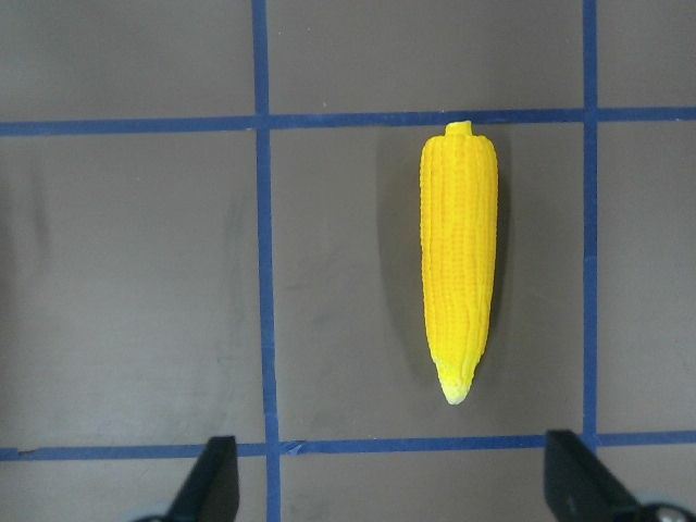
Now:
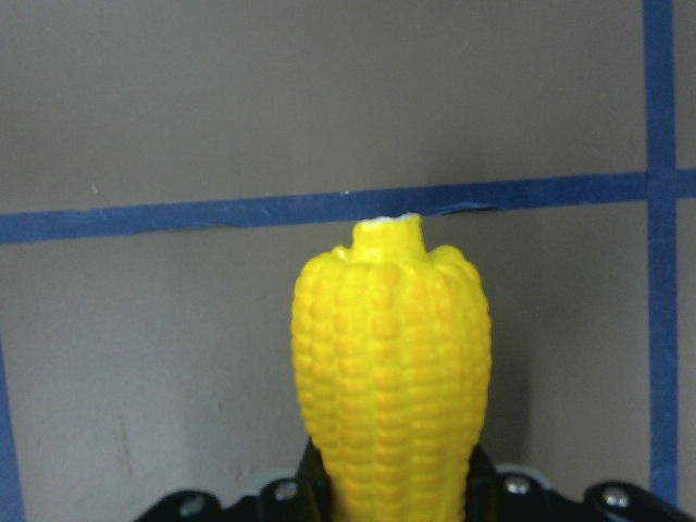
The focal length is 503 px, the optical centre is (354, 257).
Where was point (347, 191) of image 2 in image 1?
[443, 110]
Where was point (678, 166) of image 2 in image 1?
[597, 106]
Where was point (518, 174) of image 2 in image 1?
[523, 107]
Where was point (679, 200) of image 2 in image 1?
[598, 122]
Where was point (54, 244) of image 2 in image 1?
[302, 130]
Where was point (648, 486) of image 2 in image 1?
[582, 267]
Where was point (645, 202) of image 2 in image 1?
[582, 123]
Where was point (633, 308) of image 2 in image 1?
[576, 174]
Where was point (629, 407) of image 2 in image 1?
[573, 223]
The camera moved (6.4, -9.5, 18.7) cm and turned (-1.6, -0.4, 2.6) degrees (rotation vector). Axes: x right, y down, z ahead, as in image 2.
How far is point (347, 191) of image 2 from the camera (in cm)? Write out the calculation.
Same point in image 1: (443, 110)
Lens distortion: small
Without the rotation = (443, 110) rotated by (1.6, 0.4, -2.6) degrees = (440, 90)
Disparity in y = 90 - 191 = -101 px
Pixels from centre = 90 - 257 = -167 px
Depth = (focal length × move down - pixels from centre × move ahead) / disparity = (503 × (-9.5) - (-167) × 18.7) / (-101) = (-4778.5 - (-3122.9)) / (-101) = -1655.6 / (-101) = 16.4 cm
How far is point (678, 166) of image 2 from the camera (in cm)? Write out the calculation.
Same point in image 1: (597, 106)
Lens distortion: small
Without the rotation = (597, 106) rotated by (1.6, 0.4, -2.6) degrees = (596, 79)
Disparity in y = 79 - 166 = -87 px
Pixels from centre = 79 - 257 = -178 px
Depth = (focal length × move down - pixels from centre × move ahead) / disparity = (503 × (-9.5) - (-178) × 18.7) / (-87) = (-4778.5 - (-3328.6)) / (-87) = -1449.9 / (-87) = 16.7 cm
